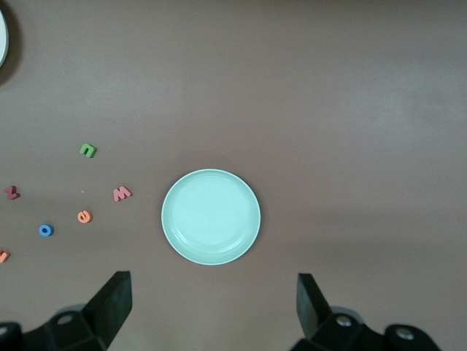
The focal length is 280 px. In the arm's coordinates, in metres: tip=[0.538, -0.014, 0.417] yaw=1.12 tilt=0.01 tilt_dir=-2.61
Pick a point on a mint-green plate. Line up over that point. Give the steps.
Mint-green plate: at (211, 216)
Going straight down, the gripper lands at: (230, 184)
Error right in the image: about -0.039 m
Error up in the image: about -0.066 m
Image right, in the arm's axes = (cos(yaw), sin(yaw)) = (cos(1.12), sin(1.12)) = (0.436, 0.900)
Image up, in the arm's axes = (-sin(yaw), cos(yaw)) = (-0.900, 0.436)
Move = error right * image right + error up * image up = -0.039 * (0.436, 0.900) + (-0.066) * (-0.900, 0.436) = (0.042, -0.064) m
New position = tip + move = (0.538, -0.014) + (0.042, -0.064) = (0.580, -0.078) m
Distance to move = sqrt(0.042^2 + (-0.064)^2) = 0.077 m
Lined up to begin with (within 0.02 m)? 0.077 >= 0.02, so no
